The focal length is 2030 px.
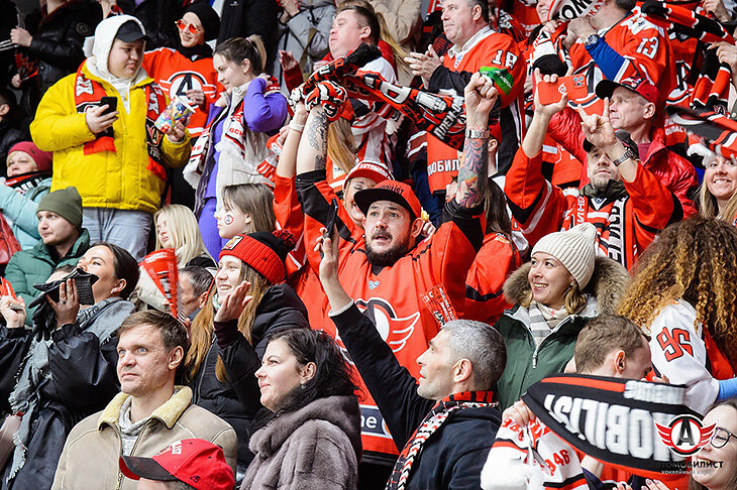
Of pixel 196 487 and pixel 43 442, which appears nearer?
pixel 196 487

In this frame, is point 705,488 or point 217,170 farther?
point 217,170

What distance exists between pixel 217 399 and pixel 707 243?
8.41ft

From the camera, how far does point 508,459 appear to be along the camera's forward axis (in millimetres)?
5324

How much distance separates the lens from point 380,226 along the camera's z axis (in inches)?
374

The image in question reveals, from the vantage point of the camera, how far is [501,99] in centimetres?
1234

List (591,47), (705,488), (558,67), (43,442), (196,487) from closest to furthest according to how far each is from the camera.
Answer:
(705,488), (196,487), (43,442), (558,67), (591,47)

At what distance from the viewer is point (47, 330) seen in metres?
9.75

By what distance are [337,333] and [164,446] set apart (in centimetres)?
103

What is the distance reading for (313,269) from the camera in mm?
10555

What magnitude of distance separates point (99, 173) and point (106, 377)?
5555 mm

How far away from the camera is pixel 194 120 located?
653 inches

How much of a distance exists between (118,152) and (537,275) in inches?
254

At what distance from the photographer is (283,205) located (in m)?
11.4

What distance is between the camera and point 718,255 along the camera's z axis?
7.75 metres

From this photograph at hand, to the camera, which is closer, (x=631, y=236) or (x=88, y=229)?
(x=631, y=236)

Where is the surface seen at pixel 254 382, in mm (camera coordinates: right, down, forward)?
(-493, 598, 8820)

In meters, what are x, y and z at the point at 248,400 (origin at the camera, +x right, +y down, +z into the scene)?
(-0.52, 0.68, 8.87)

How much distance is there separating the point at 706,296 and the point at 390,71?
588 centimetres

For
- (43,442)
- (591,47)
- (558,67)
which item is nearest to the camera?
(43,442)

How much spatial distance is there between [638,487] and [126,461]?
217 centimetres

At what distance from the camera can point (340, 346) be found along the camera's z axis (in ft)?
29.3

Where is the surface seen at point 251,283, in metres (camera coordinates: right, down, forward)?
(-0.59, 0.20, 10.30)
